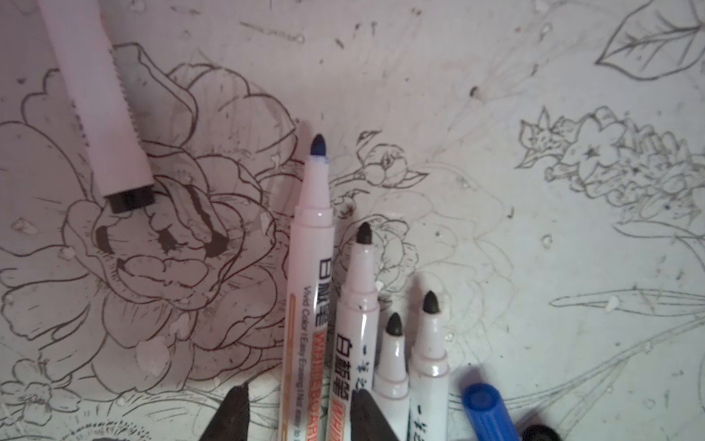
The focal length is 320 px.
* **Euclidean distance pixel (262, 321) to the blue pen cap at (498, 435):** 9.0 centimetres
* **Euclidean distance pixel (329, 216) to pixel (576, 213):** 8.7 centimetres
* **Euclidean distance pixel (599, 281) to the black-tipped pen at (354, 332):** 9.3 centimetres
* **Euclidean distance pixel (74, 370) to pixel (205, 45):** 10.8 centimetres
